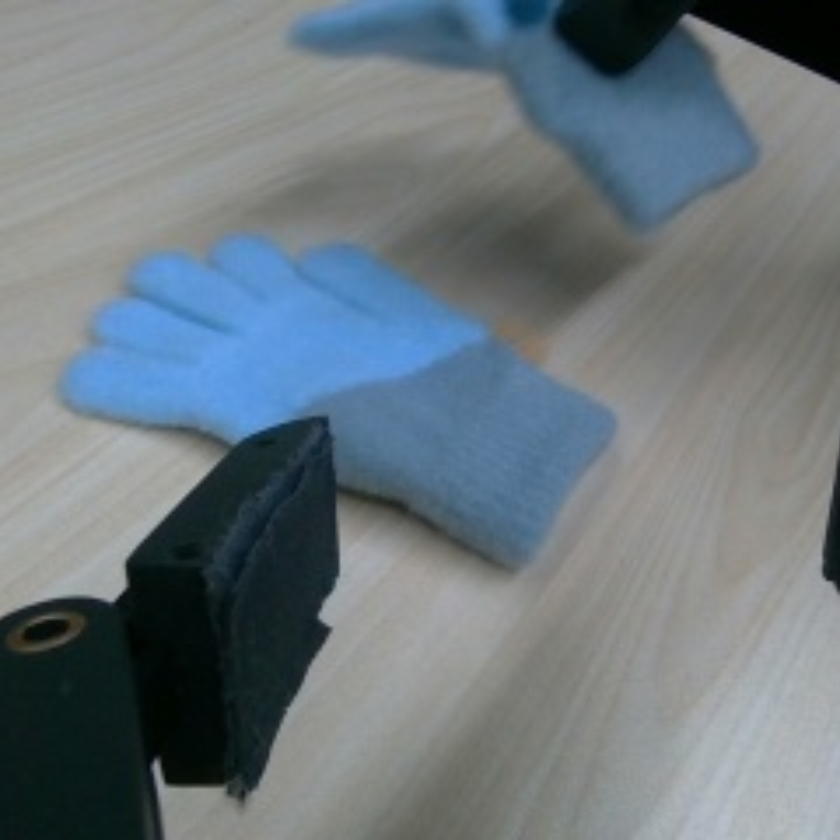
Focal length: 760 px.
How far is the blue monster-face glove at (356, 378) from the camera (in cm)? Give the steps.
Physical size ≈ 13.0 cm
Endpoints: (132, 298), (590, 463)
Apparent size = √((590 − 132)² + (463 − 298)²) = 487 px
Depth = focal length × physical size ÷ apparent size = 760 × 13.0 ÷ 487 = 20.3 cm
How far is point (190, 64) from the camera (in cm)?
29.5
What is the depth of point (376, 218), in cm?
25.7
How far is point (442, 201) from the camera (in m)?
0.272
